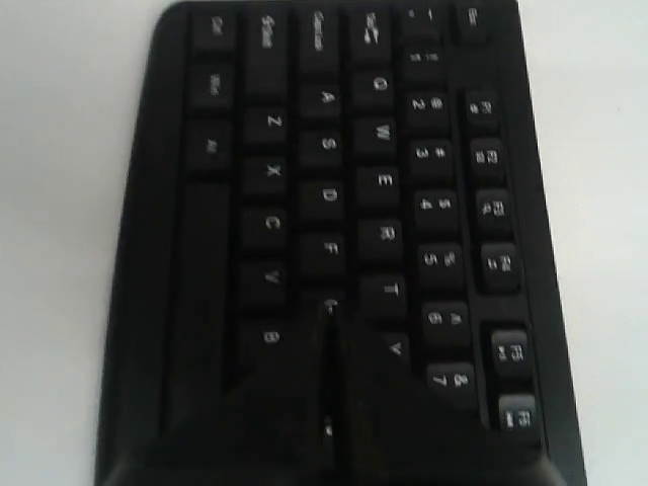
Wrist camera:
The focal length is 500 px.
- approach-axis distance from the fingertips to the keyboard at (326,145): 7 cm
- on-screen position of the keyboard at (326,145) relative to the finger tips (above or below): above
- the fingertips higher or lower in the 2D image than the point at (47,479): higher
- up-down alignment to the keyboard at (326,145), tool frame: up by 4 cm
